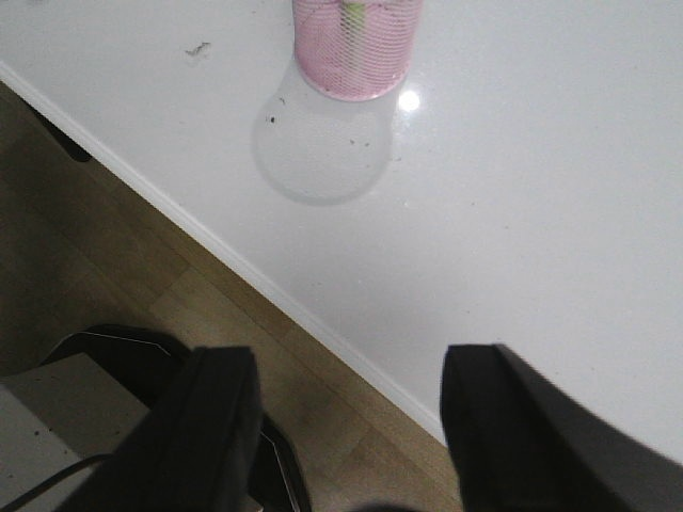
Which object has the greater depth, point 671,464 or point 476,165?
Point 476,165.
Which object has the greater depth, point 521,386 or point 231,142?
Point 231,142.
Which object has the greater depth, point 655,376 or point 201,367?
Point 655,376.
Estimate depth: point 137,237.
Depth: 1.140 meters.
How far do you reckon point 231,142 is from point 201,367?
That's roughly 0.268 meters.
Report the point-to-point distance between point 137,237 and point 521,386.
I get 1.148 meters.
